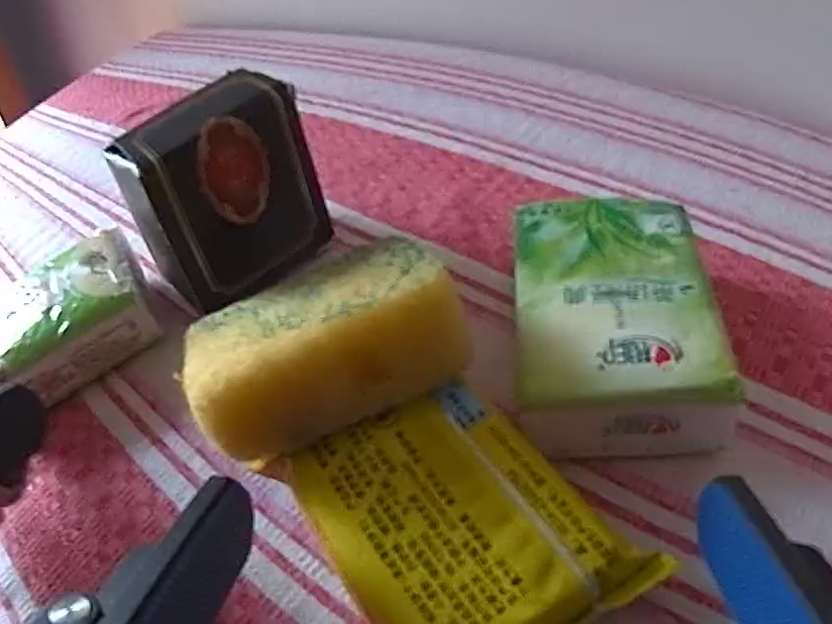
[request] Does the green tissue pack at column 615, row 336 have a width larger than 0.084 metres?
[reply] no
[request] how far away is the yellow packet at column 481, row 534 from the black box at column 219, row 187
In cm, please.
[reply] 12.4 centimetres
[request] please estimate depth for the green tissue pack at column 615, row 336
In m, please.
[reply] 0.137 metres
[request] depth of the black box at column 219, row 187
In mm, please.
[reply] 167 millimetres
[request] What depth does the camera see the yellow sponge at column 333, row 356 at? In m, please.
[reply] 0.124 metres
